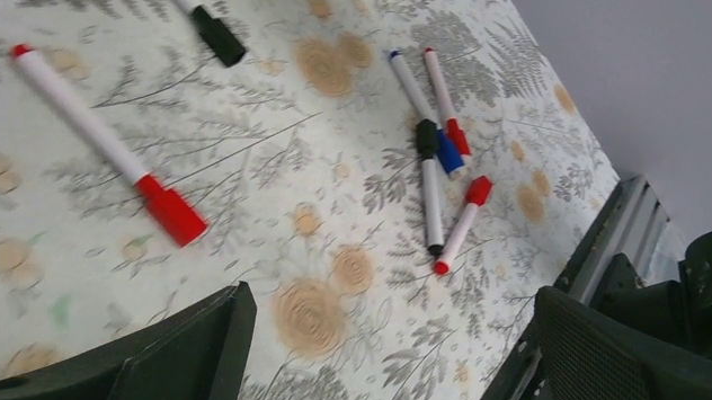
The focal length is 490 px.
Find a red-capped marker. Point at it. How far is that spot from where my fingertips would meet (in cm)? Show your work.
Where the fingertips would meet: at (390, 291), depth ~ 14.9 cm
Red-capped marker: at (171, 211), depth ~ 21.2 cm
Ahead = object depth - fingertip depth = 21.2 - 14.9 = 6.3 cm
Right of the fingertips ~ -9.7 cm
Down from the fingertips ~ -2.7 cm
Distance = sqrt(ahead**2 + right**2 + down**2) = sqrt(6.3**2 + (-9.7)**2 + (-2.7)**2) = 11.9 cm
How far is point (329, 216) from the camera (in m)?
0.282
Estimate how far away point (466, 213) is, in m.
0.357
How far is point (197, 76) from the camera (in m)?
0.258
